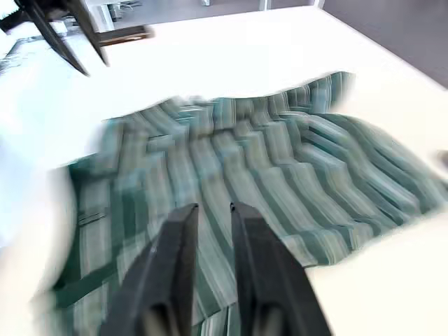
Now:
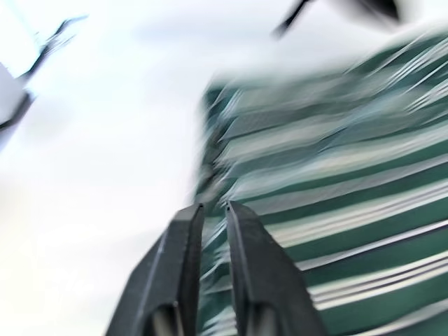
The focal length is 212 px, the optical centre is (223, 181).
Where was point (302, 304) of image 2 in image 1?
on the gripper
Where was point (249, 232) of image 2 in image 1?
on the gripper
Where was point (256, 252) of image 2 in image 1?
on the gripper
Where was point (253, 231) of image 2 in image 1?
on the gripper
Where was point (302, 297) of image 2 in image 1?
on the gripper
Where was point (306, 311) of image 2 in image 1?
on the gripper
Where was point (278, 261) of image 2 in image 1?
on the gripper
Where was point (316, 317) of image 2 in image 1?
on the gripper
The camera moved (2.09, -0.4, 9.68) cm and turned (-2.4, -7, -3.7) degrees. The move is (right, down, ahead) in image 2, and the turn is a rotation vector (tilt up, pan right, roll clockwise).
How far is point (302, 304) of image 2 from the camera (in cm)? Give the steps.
Same point in image 1: it moves with the camera, so can't triangulate
Estimated depth ~ 5.2 cm
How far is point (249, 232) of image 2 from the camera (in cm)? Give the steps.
Same point in image 1: it moves with the camera, so can't triangulate
Estimated depth ~ 7.1 cm
